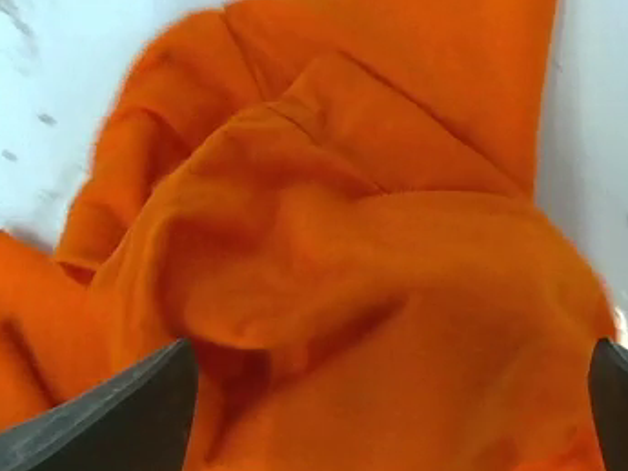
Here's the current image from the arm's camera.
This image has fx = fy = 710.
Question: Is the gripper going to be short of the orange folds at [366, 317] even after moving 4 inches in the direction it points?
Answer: no

